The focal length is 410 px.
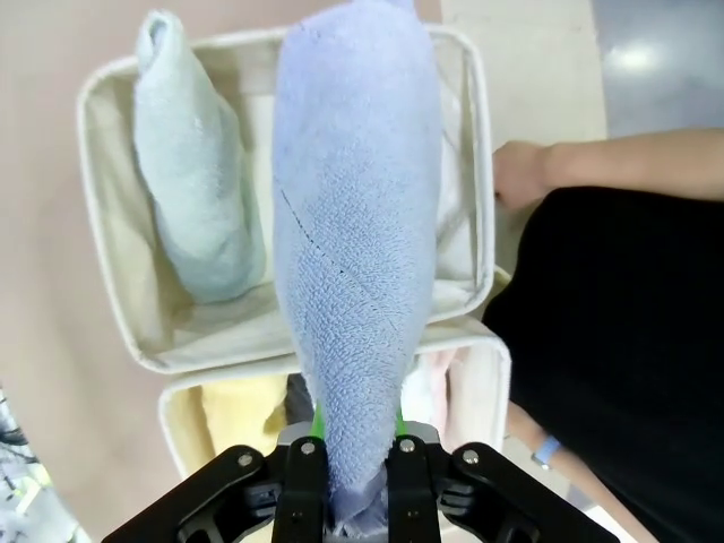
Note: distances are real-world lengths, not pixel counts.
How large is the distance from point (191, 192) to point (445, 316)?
204mm

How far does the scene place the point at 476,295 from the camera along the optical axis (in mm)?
317

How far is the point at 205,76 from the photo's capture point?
0.20 metres

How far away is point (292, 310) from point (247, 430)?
0.848ft

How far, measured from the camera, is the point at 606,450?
337 millimetres

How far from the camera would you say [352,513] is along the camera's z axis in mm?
94

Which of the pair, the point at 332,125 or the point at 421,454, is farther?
the point at 332,125

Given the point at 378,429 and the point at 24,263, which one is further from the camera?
the point at 24,263

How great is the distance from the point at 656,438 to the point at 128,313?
439mm

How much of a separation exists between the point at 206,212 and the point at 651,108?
1933 mm

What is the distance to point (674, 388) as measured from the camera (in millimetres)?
263

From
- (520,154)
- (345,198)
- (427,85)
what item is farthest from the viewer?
(520,154)

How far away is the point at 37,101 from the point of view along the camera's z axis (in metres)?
0.30

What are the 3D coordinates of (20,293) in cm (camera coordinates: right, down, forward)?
(-38.5, 1.5, 34.6)

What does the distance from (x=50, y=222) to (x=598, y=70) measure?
1759 millimetres

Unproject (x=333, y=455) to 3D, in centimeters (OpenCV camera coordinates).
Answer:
(-0.8, 4.7, 10.3)

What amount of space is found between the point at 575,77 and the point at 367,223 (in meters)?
1.59

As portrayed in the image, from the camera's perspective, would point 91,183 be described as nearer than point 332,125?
No

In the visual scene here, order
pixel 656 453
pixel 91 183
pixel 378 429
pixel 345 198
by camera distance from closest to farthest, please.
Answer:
pixel 378 429 < pixel 345 198 < pixel 91 183 < pixel 656 453

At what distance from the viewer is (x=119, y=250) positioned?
0.813 feet

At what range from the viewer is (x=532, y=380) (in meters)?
0.44

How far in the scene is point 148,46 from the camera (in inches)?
5.76

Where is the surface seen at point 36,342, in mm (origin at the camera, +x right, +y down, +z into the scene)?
(-378, 71, 364)
